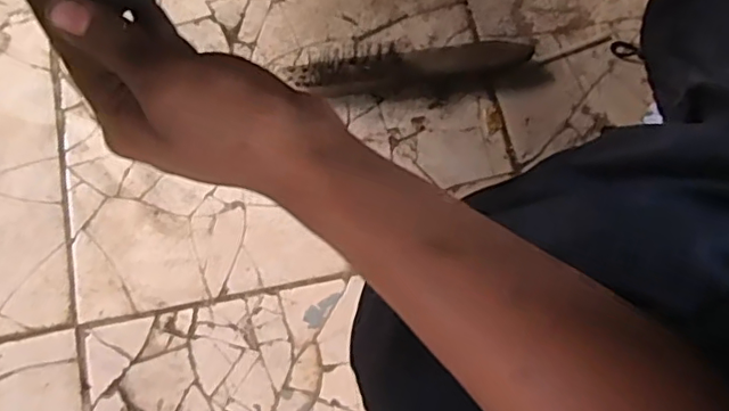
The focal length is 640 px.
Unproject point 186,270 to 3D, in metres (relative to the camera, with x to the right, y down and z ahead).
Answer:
(-0.156, 0.057, 0.554)

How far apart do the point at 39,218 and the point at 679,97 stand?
534 mm

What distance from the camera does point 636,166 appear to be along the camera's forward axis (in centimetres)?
43.1

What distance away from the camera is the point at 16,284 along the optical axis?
54.0cm

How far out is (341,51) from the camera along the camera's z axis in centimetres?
59.4

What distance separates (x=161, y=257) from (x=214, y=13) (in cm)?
24.9

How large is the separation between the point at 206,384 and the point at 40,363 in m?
0.138

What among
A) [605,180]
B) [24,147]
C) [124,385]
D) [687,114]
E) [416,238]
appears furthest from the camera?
[24,147]

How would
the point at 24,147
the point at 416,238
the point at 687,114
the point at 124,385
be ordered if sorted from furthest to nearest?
the point at 24,147 → the point at 124,385 → the point at 687,114 → the point at 416,238

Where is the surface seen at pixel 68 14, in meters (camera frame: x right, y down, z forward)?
(-0.118, -0.077, 0.254)

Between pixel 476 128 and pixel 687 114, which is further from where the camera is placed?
pixel 476 128

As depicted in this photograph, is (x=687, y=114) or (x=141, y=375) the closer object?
(x=687, y=114)

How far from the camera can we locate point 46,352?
52.3cm

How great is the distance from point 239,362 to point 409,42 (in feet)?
1.104

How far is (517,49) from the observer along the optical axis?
600 millimetres

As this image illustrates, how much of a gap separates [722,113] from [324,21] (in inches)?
14.00

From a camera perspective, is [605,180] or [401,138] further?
[401,138]

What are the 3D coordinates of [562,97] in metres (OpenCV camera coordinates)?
(0.183, -0.100, 0.600)

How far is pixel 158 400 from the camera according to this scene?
522 millimetres

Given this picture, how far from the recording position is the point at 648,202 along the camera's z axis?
1.352 ft

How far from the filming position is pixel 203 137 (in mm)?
252

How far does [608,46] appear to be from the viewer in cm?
61.4

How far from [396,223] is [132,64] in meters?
0.125
